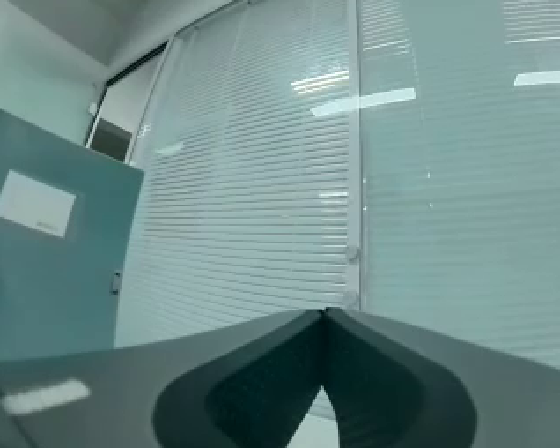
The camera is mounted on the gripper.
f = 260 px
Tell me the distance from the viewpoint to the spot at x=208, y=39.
43.5in
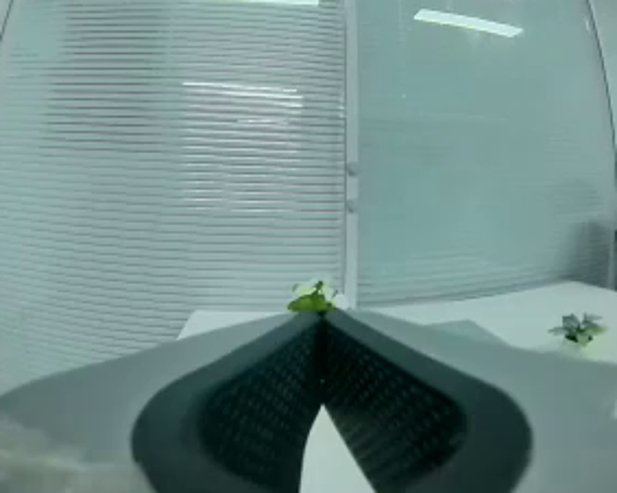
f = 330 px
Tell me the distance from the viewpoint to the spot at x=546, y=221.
37.2in
